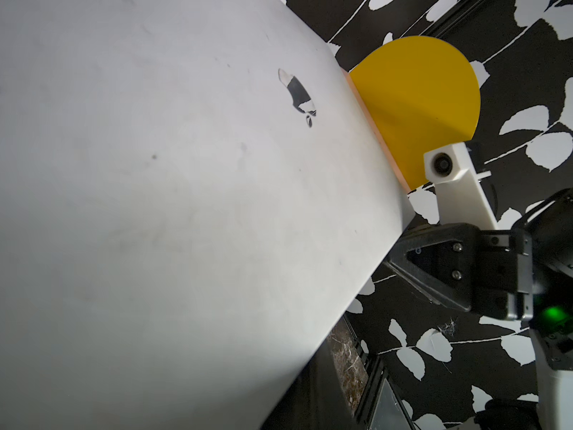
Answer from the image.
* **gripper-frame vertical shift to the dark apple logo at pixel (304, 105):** up 2.9 inches
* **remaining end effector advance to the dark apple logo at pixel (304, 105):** 3.6 inches
